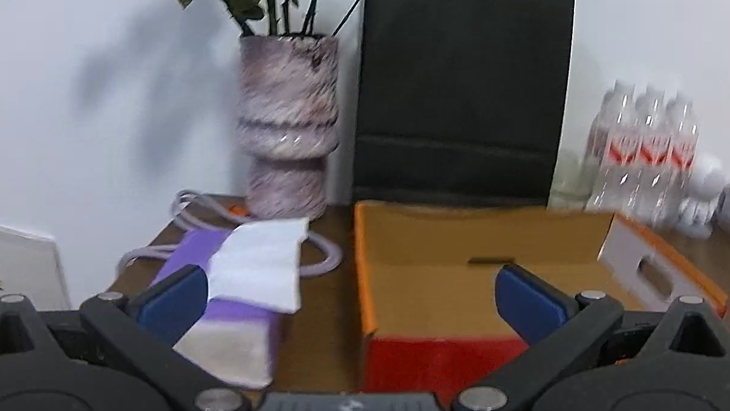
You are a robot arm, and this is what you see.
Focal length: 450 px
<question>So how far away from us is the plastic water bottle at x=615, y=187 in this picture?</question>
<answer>609 mm</answer>
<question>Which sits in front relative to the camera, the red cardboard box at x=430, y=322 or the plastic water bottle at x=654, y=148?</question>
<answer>the red cardboard box</answer>
